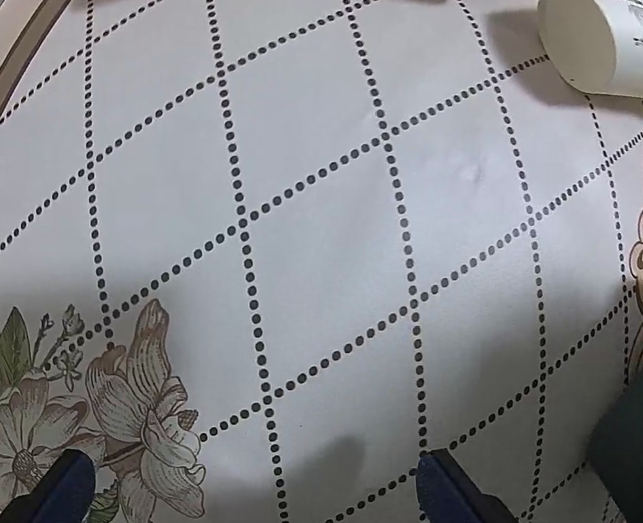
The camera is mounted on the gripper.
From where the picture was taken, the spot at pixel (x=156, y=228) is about 0.239 meters away.
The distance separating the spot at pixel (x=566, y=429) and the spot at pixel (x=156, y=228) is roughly 0.330 meters.
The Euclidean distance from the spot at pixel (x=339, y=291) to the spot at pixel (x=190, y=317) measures 0.093 meters.
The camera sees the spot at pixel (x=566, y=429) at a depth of 0.253 meters.
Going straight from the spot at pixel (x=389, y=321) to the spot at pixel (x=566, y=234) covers 0.156 meters.
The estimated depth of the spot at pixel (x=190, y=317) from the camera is 0.236 meters.
